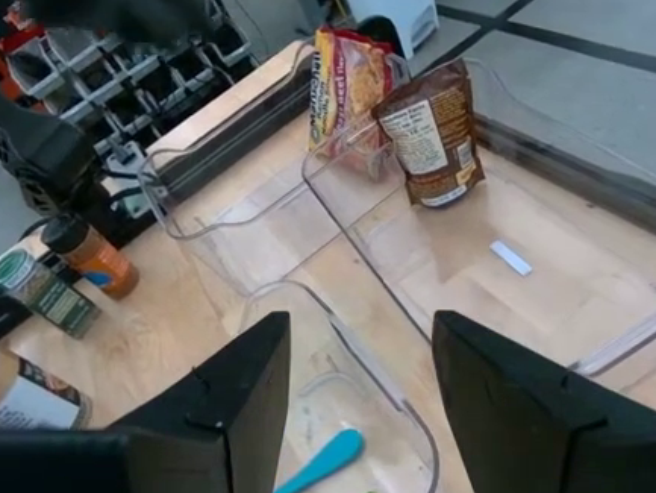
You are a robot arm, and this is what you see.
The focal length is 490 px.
Operator: Please report the distance between the lens and the orange packet at pixel (344, 82).
A) 47.6 cm
B) 69.8 cm
Robot: A
Operator: Give me the difference in range between the point at (196, 339) and the point at (2, 410), the first being farther.
A) 8.6 cm
B) 13.3 cm
Robot: A
Operator: The orange packet at pixel (344, 82) and the brown food packet at pixel (431, 134): distance?
A) 8.9 cm
B) 12.8 cm
C) 6.2 cm
D) 18.5 cm
Robot: B
Operator: Is the brown food packet at pixel (431, 134) more distant from the camera than 20 cm?
A) Yes
B) No
Robot: A
